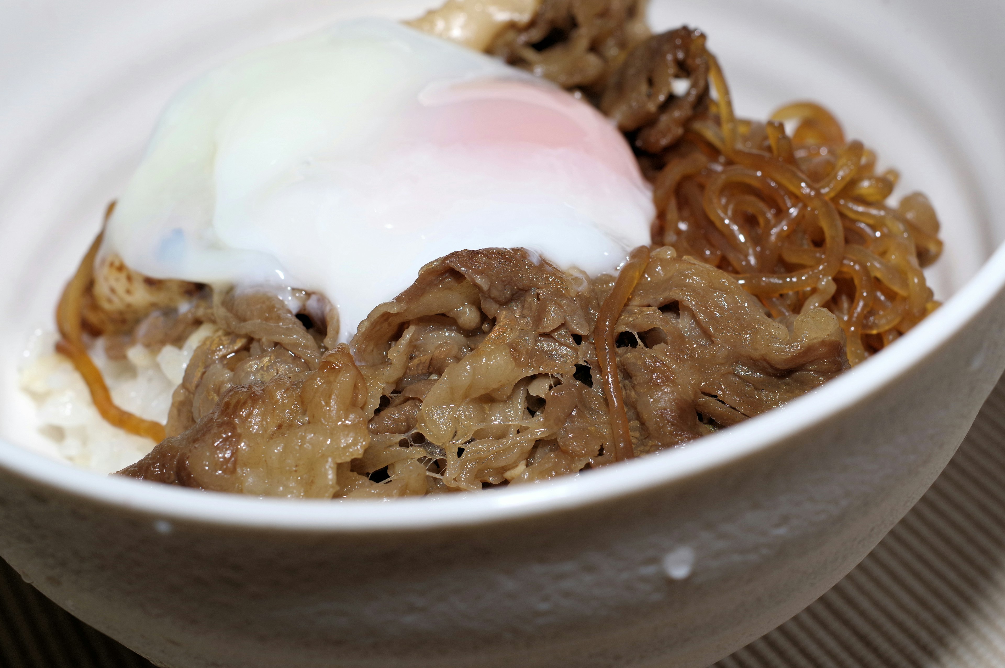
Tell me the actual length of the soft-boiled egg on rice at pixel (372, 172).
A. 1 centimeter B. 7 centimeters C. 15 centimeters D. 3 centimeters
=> B.
